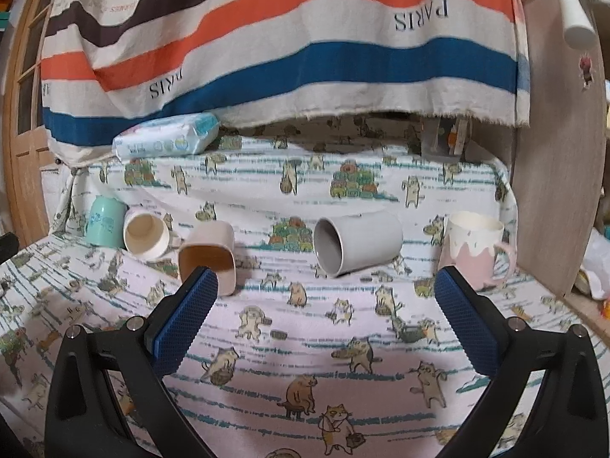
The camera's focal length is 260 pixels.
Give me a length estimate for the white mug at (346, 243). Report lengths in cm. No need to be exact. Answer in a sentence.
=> Measured end to end, the white mug at (346, 243) is approximately 13 centimeters.
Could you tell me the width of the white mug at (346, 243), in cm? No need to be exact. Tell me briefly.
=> The white mug at (346, 243) is approximately 7 centimeters in width.
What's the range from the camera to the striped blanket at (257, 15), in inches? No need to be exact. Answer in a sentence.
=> The striped blanket at (257, 15) lies at roughly 14 inches from the camera.
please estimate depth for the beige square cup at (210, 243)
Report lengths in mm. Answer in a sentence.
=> In this image, the depth of the beige square cup at (210, 243) is roughly 280 millimeters.
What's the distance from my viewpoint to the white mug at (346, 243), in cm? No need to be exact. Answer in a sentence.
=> From the viewpoint of this photo, the white mug at (346, 243) is 32 centimeters away.
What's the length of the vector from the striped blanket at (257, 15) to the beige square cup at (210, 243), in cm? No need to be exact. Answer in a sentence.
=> The straight-line distance between the striped blanket at (257, 15) and the beige square cup at (210, 243) is 37 centimeters.
